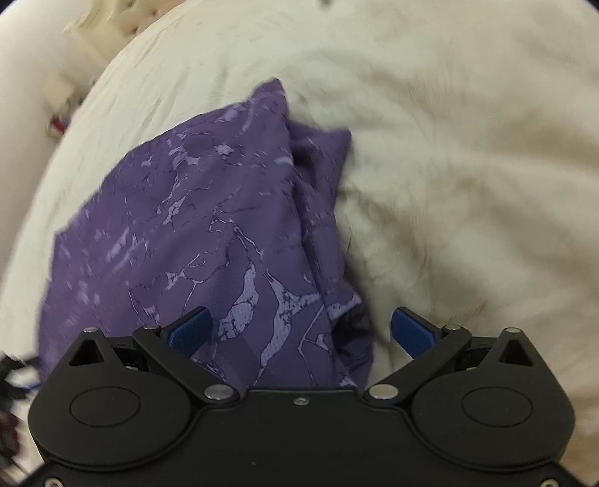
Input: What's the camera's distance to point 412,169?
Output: From where the picture was taken, point 412,169 is about 15.7 centimeters away.
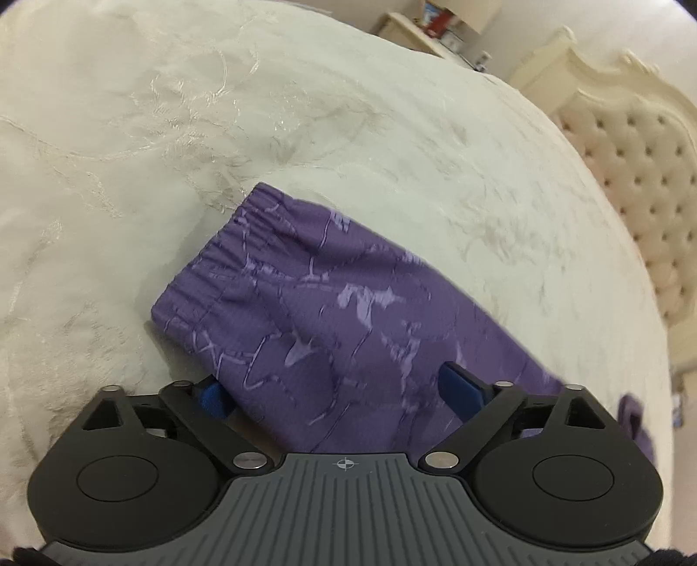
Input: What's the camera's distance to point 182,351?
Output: From where the picture was taken, point 182,351 is about 11.5 centimeters away.
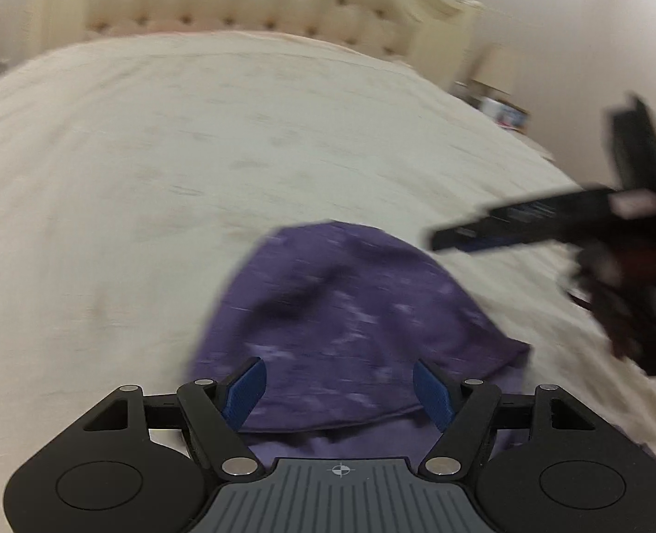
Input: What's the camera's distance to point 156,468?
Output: From where the picture was taken, point 156,468 is about 5.6 centimeters away.
